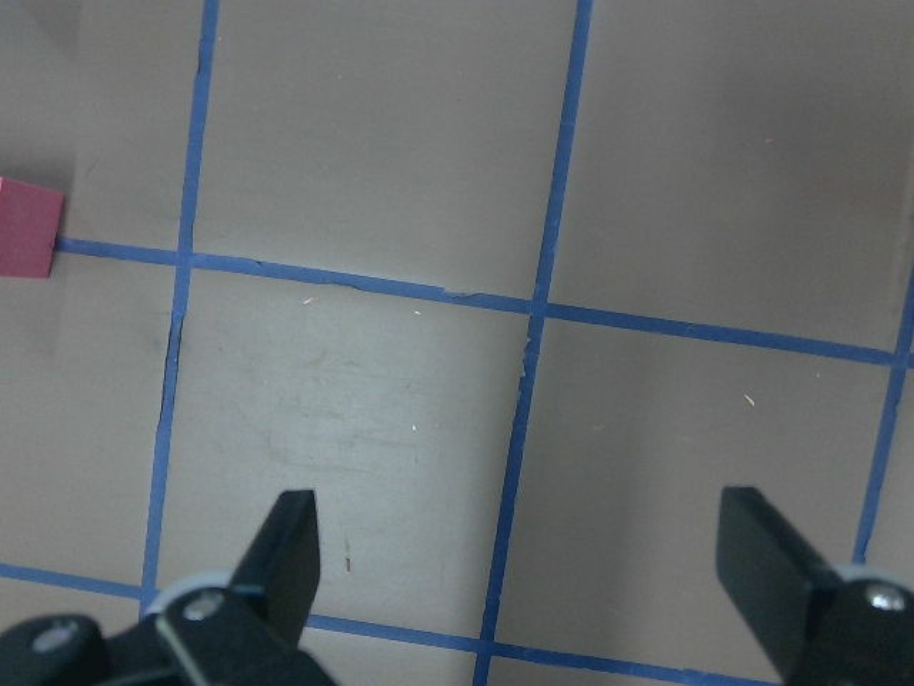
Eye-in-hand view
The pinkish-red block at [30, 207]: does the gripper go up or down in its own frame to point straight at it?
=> up
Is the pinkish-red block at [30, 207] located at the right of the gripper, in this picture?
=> no
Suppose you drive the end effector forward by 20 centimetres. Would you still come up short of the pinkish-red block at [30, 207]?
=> yes
